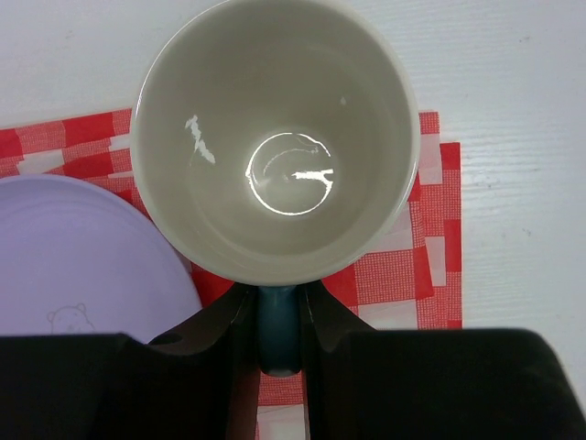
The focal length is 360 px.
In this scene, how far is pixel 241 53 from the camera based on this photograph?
0.117 meters

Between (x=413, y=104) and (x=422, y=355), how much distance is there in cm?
8.7

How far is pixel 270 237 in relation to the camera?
5.32 inches

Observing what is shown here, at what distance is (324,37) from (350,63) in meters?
0.011

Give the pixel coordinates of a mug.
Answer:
(275,137)

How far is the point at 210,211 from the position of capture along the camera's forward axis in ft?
0.426

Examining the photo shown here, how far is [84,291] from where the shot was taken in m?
0.222

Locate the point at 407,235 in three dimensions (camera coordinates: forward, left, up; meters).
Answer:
(0.192, -0.060, -0.007)

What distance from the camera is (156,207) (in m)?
0.109

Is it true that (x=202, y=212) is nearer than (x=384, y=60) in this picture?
No

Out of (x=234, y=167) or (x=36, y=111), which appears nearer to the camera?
(x=234, y=167)

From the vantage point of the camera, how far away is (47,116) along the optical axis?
8.97 inches

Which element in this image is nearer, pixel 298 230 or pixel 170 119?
pixel 170 119

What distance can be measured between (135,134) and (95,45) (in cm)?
16.4

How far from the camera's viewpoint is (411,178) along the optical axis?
0.338ft

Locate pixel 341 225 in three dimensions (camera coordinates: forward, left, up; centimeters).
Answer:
(12.6, -1.6, -0.1)

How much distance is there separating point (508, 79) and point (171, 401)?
23.2 centimetres

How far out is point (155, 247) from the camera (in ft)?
0.705
